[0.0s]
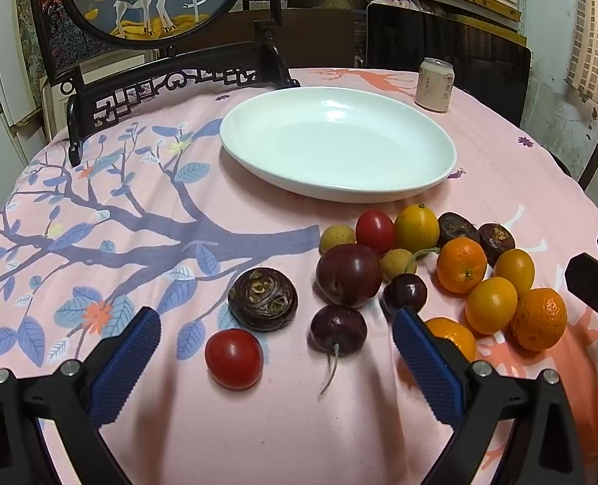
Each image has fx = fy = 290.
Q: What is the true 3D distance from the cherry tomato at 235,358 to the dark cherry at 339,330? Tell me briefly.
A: About 54 mm.
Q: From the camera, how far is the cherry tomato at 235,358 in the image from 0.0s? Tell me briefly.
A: Around 128 mm.
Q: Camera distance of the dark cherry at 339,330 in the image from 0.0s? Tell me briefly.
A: Close to 142 mm.
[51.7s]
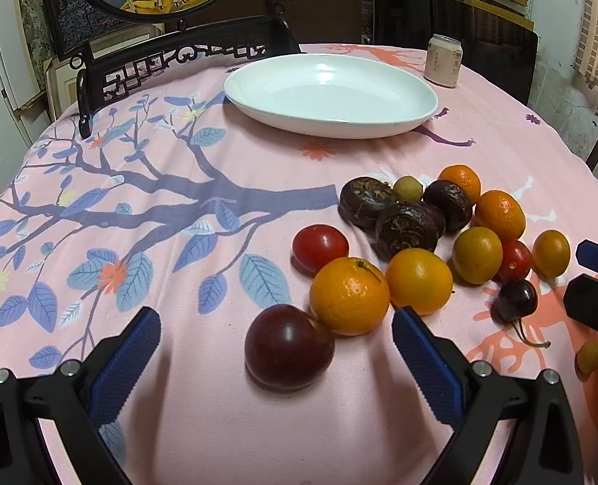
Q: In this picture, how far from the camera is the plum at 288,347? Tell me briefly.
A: 111 mm or so.
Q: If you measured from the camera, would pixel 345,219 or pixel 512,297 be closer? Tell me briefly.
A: Closer: pixel 512,297
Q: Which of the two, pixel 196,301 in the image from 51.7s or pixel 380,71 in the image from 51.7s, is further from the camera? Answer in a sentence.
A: Pixel 380,71 in the image from 51.7s is farther.
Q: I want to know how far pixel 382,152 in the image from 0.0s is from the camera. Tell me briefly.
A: About 301 mm.
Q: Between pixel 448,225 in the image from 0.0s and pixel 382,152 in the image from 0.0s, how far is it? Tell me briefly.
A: Close to 133 mm.
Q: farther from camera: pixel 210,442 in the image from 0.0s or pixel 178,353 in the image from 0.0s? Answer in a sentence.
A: Pixel 178,353 in the image from 0.0s is further away.
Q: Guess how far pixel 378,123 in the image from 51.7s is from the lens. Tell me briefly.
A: 223 mm, roughly.
